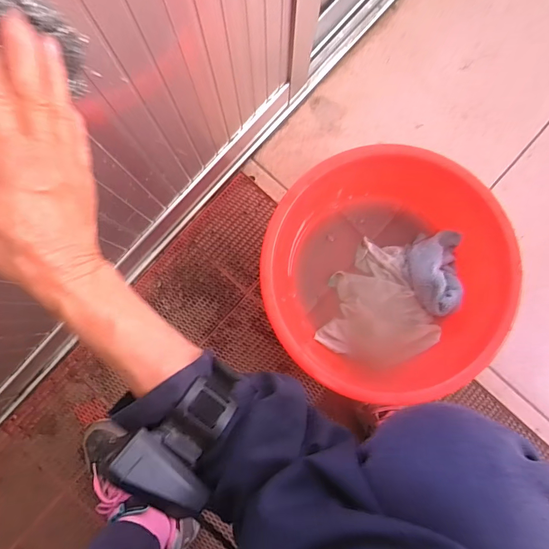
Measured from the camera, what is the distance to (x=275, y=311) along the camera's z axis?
545 mm

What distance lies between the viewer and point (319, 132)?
2.301 ft

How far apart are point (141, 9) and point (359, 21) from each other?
20.94 inches

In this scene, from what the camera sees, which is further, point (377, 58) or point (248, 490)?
point (377, 58)

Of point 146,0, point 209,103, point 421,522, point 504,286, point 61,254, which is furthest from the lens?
point 504,286

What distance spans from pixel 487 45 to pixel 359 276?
0.484 m

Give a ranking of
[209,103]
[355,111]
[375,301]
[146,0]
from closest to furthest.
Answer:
1. [146,0]
2. [209,103]
3. [375,301]
4. [355,111]

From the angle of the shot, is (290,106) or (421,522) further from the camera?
(290,106)

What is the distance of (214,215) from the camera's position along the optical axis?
2.241 feet

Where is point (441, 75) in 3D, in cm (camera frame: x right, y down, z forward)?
(29.7, -35.4, 71.2)

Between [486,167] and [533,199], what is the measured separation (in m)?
0.196

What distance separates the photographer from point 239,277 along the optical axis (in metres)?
0.671

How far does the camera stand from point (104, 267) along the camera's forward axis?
0.269 m

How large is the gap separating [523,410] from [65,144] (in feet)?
2.464

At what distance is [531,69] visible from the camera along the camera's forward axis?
711 mm

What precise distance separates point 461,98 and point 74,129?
67.5 centimetres

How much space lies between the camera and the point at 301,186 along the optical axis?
571 millimetres

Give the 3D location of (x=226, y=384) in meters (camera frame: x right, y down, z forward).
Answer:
(-0.035, 0.080, 0.281)

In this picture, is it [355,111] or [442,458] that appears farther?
[355,111]

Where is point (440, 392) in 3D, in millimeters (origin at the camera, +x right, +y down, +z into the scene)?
(228, 162, 529)

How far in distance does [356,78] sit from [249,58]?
0.954 feet

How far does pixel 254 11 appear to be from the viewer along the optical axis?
1.411ft

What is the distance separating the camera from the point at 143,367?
10.16 inches
